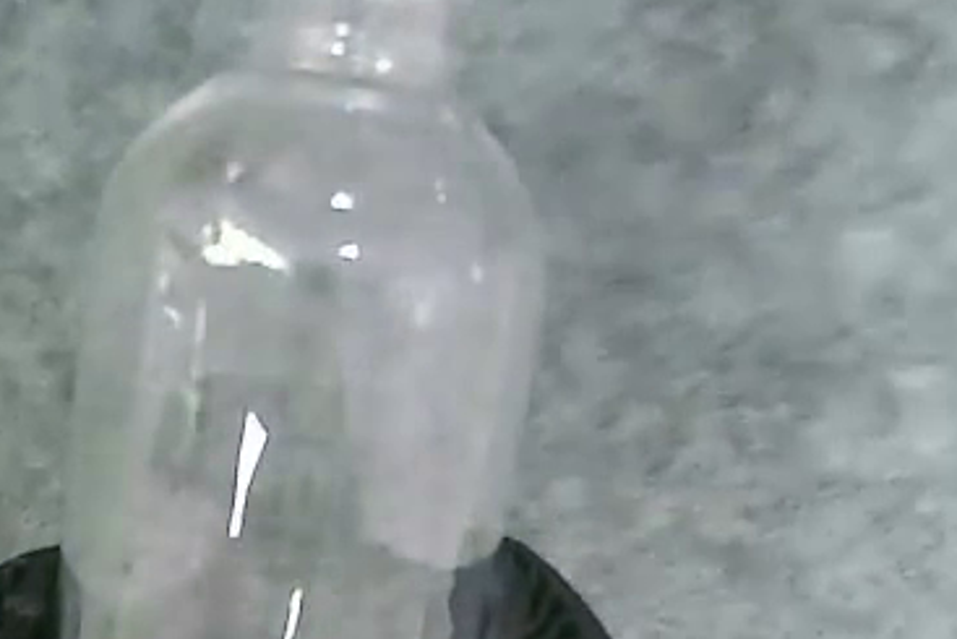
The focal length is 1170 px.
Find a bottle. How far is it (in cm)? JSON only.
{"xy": [309, 324], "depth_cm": 12.3}
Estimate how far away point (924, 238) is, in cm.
14.7
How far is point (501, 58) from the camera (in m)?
0.132
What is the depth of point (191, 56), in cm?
12.4
